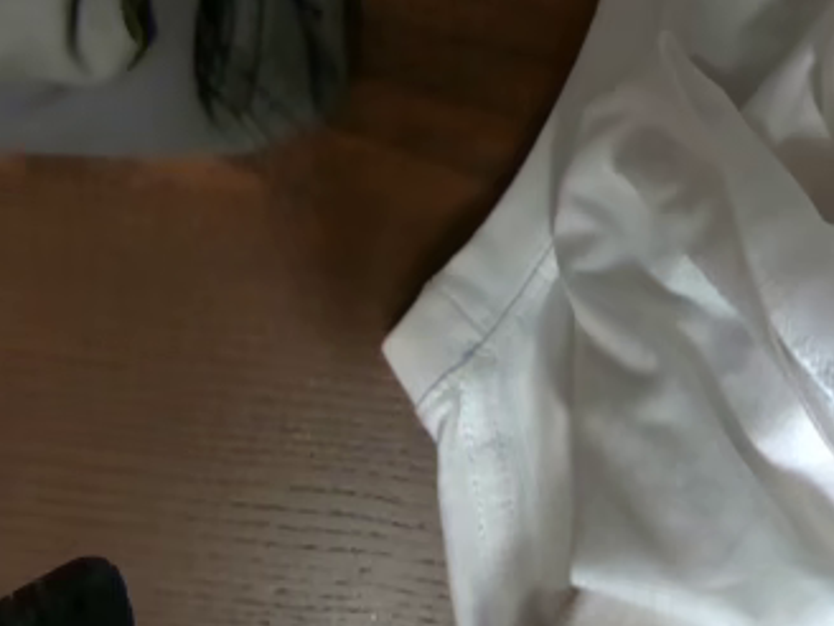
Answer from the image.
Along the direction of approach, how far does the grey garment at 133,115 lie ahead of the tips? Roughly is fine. Close to 11 cm.
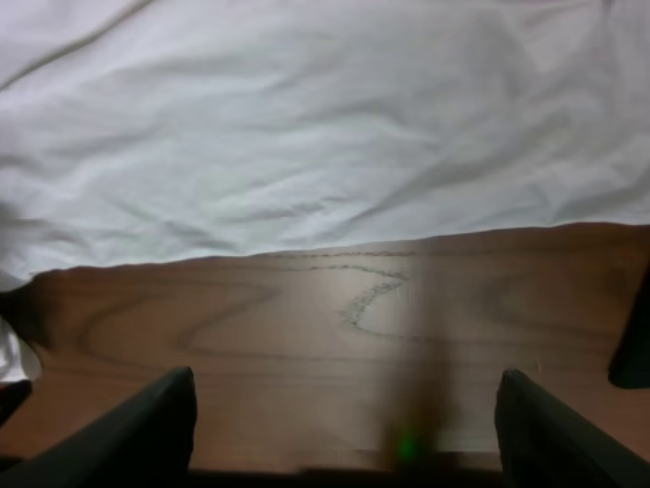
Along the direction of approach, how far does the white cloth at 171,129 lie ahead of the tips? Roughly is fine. Close to 20 cm.
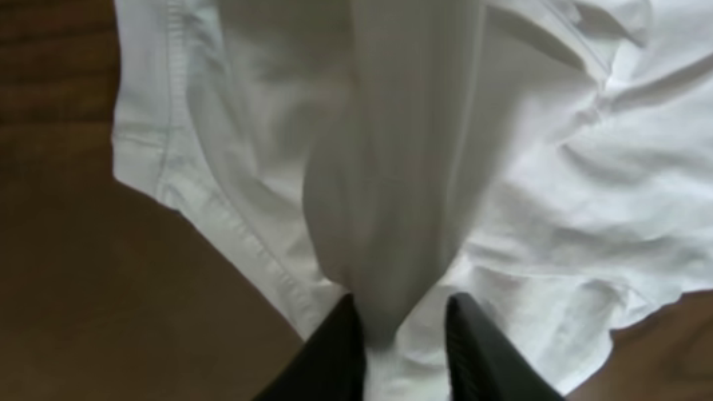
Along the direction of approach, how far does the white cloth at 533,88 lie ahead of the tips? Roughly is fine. Close to 10 cm.
